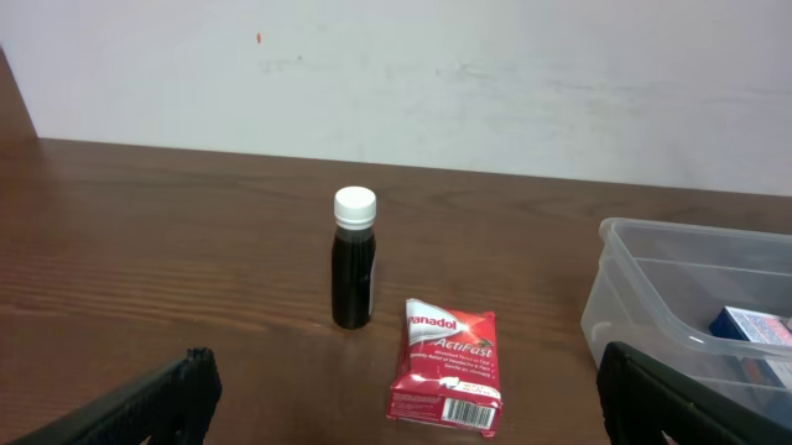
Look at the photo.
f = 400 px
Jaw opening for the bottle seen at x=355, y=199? Roughly 0.031 m.
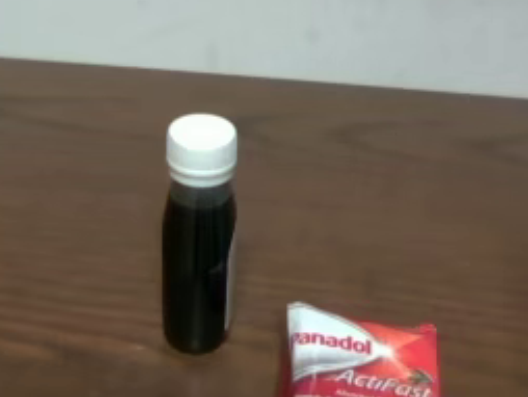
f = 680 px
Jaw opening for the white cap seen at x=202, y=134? Roughly 0.028 m.
